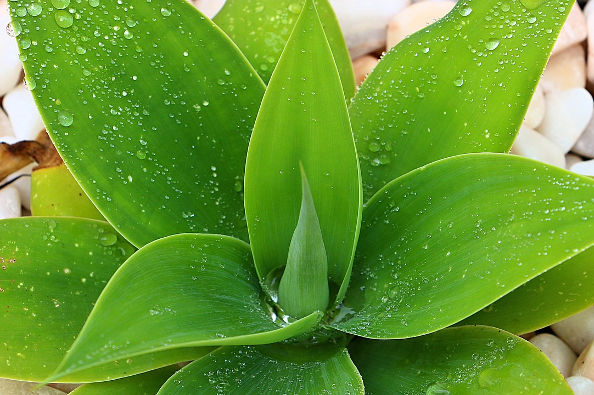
Q: For this image, determine the depth of the inner young leaf seen at (306, 262). Roughly is fine.
A: 34 cm
Q: Of the dark green leaf seen at (180, 303) and the smooth rounded stone seen at (590, 328), which lies nearer to the camera?
A: the dark green leaf
